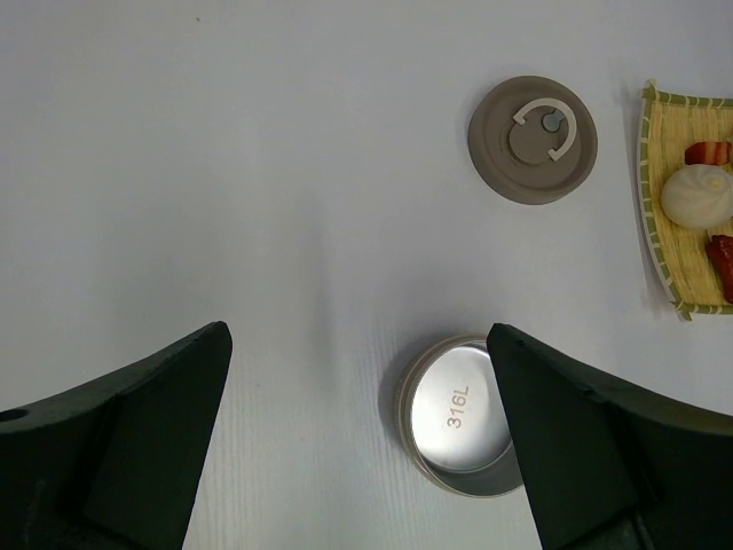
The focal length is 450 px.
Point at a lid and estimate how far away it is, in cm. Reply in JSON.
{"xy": [533, 138], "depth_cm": 39.0}
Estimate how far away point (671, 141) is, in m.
0.418
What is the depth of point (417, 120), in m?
0.392
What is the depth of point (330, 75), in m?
0.386
